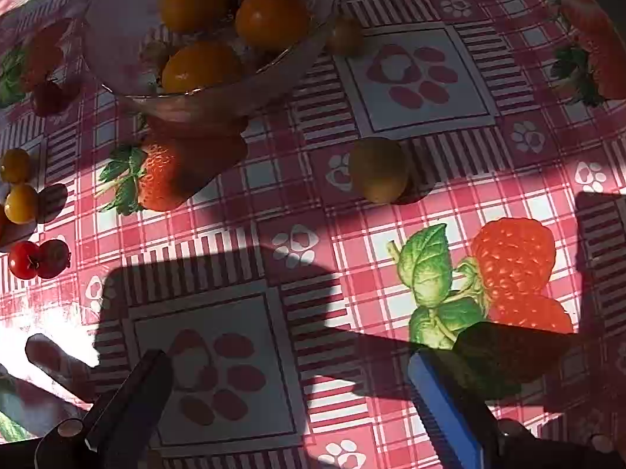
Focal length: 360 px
Question: If you swept your eyes down from the top edge of the picture, which of the orange located at (273,18) or the red cherry tomato located at (25,254) would you come to first?
Answer: the orange

Question: Drawing a vertical divider line midway between the red cherry tomato located at (25,254) and the brown fruit located at (378,161), which side of it is the red cherry tomato located at (25,254) on, left or right?
Answer: left

Question: Would pushing the orange located at (273,18) to the left, as seen from the camera, move it toward the red cherry tomato located at (25,254)?
Answer: yes

Question: If I tell a helper to swap the orange located at (273,18) with the brown fruit located at (378,161), in which direction would they carry the brown fruit located at (378,161) across the image, left or right?
Answer: left

